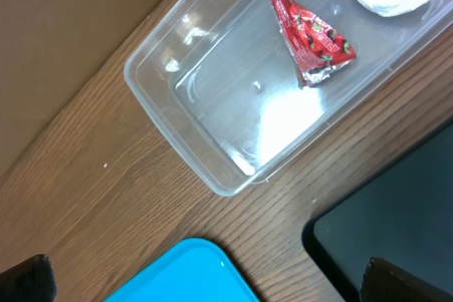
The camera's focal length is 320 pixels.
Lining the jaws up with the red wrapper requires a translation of five inches to the right and one inch up.
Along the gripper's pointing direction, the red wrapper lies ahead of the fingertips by twelve inches.
